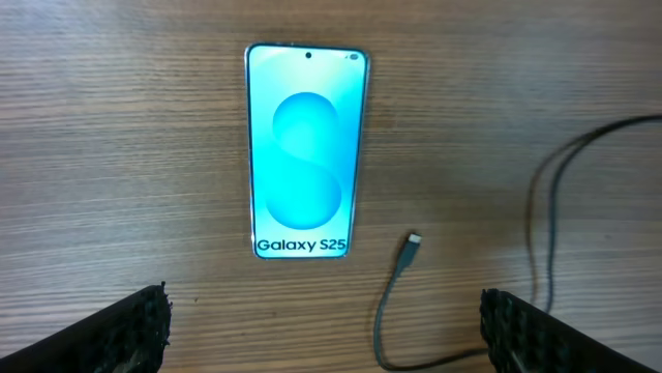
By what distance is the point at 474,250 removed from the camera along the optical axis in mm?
280

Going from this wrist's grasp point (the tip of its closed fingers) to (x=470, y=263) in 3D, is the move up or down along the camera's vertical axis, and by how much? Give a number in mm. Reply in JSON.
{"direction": "down", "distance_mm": 31}

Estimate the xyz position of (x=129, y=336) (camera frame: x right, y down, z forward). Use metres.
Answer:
(-0.048, 0.035, 0.078)

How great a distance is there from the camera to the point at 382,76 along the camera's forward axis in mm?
209

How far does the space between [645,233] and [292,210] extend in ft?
1.044

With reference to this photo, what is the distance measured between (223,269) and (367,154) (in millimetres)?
138

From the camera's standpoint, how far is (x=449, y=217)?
0.261m

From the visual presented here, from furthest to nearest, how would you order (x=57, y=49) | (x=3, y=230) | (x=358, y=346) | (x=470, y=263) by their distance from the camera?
(x=358, y=346)
(x=470, y=263)
(x=3, y=230)
(x=57, y=49)

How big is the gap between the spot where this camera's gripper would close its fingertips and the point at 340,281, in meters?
0.185

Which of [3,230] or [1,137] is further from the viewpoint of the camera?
[3,230]

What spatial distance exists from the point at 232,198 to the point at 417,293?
6.99 inches

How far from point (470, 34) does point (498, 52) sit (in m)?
0.023

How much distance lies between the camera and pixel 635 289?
1.086ft

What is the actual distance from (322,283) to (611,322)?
0.319 metres

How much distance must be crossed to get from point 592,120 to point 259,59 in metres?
0.238

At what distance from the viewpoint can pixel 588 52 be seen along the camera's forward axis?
22.0cm

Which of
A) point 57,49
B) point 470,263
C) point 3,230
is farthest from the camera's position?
point 470,263

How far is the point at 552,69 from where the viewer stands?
0.221m

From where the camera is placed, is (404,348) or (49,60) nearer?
(49,60)

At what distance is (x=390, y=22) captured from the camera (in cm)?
19.6

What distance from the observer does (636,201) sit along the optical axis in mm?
281

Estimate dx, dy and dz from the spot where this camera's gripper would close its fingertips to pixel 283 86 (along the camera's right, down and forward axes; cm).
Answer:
(-2.7, -9.2, 10.0)

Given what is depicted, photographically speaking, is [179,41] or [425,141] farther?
[425,141]

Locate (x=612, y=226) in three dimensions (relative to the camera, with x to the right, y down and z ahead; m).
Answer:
(0.245, 0.034, 0.289)

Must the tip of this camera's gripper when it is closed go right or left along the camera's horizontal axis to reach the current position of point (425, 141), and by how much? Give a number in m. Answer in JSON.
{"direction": "right", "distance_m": 0.066}

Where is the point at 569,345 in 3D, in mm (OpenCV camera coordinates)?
(46, 31, 64)

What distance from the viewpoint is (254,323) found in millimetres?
282
